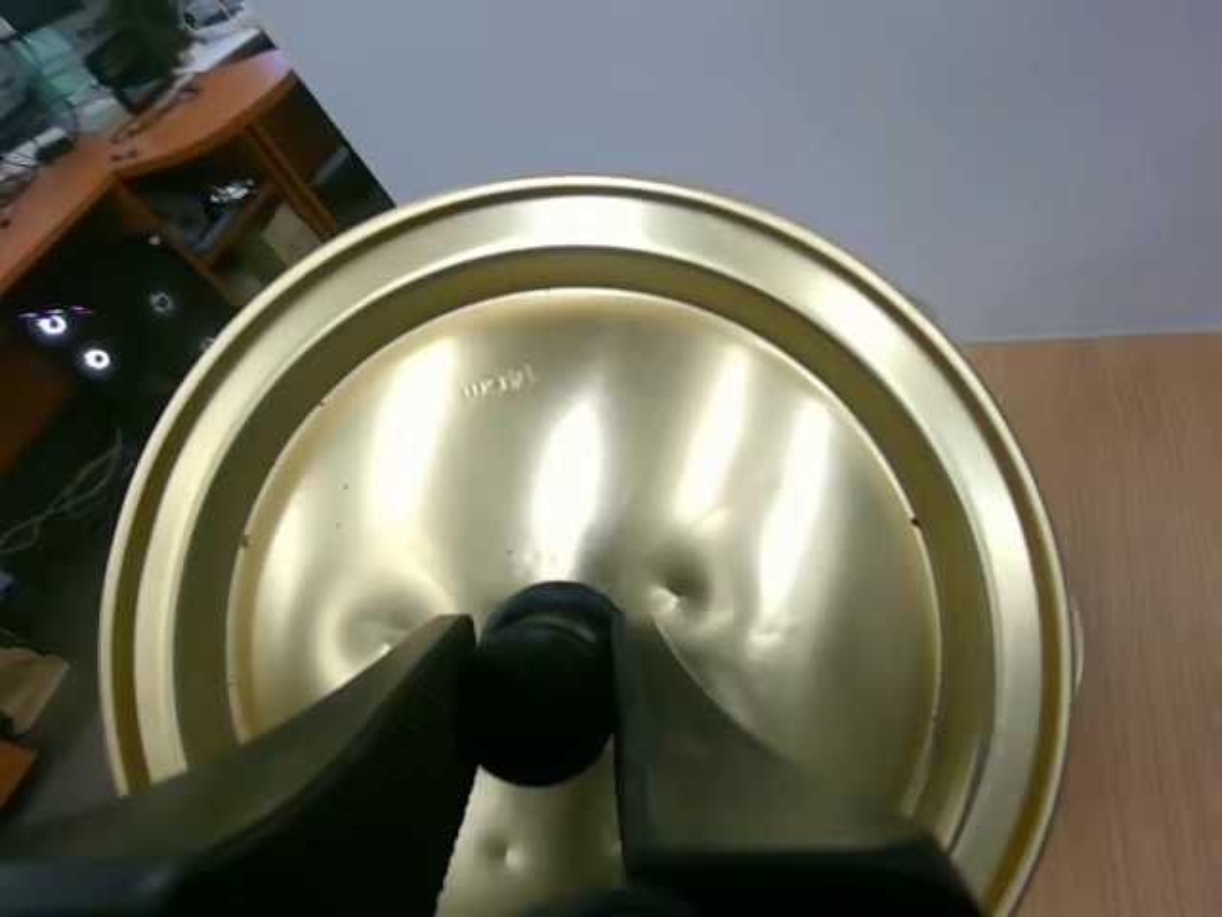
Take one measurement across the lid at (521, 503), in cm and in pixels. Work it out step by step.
Real size: about 17.5 cm
Edges: (146, 451), (1061, 580)
Size in pixels = sqrt((1061 - 146)^2 + (580 - 451)^2) = 924 px
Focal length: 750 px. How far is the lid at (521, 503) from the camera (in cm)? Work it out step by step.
Distance from the camera = focal length * real size / size in pixels = 750 * 17.5 / 924 = 14.2 cm
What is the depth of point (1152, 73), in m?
0.35
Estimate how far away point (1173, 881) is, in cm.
31.5
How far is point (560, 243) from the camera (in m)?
0.14
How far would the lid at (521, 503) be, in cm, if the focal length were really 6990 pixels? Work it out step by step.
Distance from the camera = focal length * real size / size in pixels = 6990 * 17.5 / 924 = 132.4 cm
